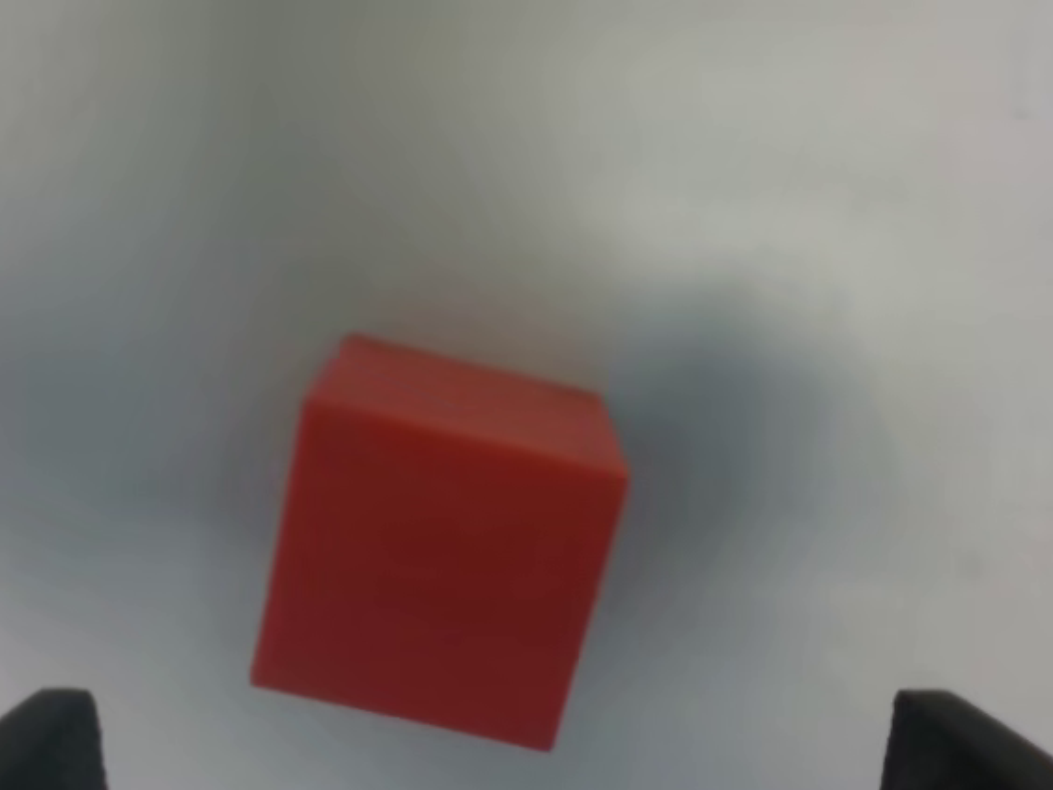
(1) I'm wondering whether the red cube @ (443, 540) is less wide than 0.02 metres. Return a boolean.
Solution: false
